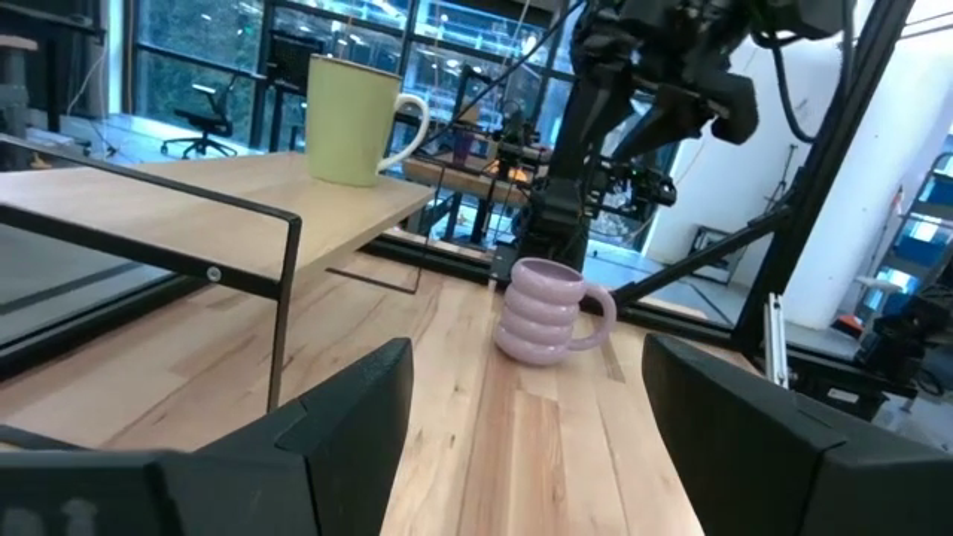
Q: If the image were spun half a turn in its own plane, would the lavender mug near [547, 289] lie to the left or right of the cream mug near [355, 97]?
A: Left.
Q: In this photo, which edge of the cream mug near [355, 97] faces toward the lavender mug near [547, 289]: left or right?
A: Right.
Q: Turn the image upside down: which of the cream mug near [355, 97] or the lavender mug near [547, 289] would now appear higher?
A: The lavender mug.
